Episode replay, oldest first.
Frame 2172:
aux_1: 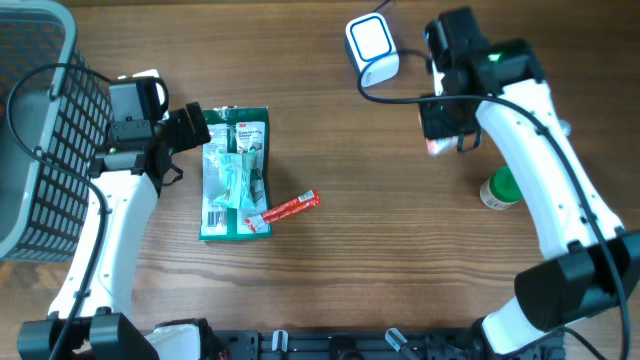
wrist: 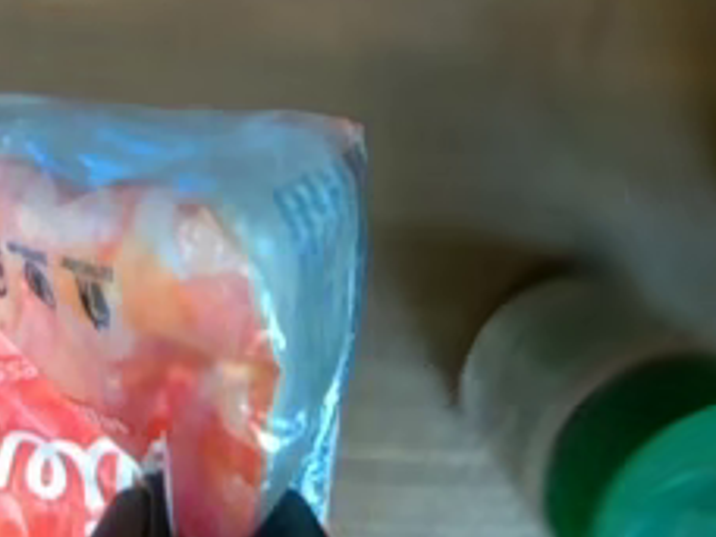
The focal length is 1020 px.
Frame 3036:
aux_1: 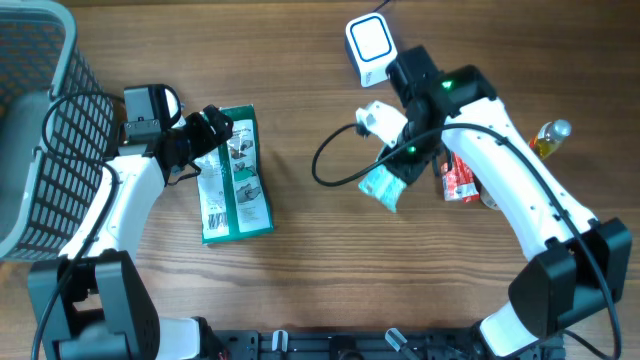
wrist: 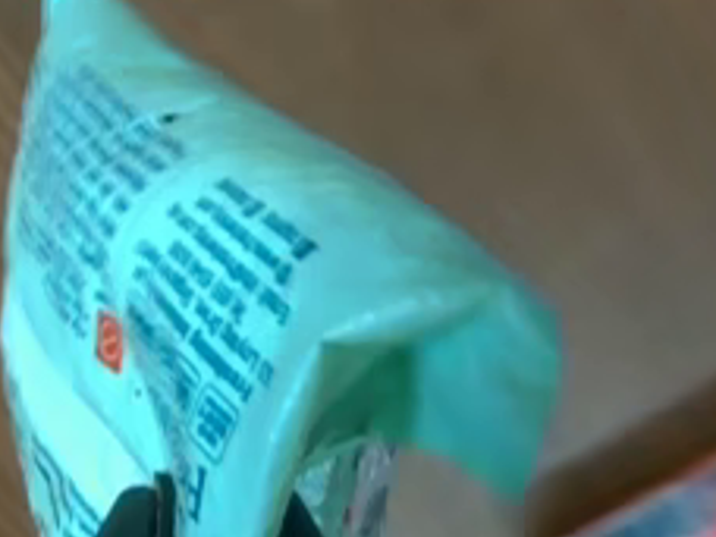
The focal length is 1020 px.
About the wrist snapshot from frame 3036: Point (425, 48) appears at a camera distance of 8.7 inches.
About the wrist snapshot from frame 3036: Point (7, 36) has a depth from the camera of 8.6 inches.
